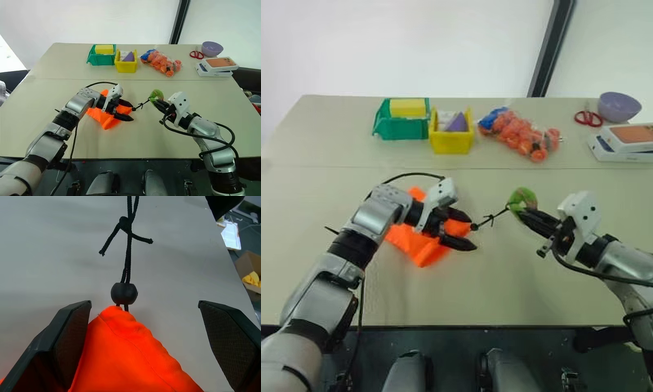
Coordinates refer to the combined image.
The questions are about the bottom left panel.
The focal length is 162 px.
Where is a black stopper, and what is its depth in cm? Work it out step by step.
Pixel: (123, 293)
Edge pixels: (110, 292), (137, 295)
Size in pixels = √((137 - 110)² + (295 - 292)²) = 27 px
Physical size ≈ 1.8 cm
Depth = focal length · physical size / size in pixels = 162 · 1.8 / 27 = 10.8 cm
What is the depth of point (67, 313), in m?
0.076
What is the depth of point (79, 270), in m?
0.150
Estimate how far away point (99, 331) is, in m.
0.092
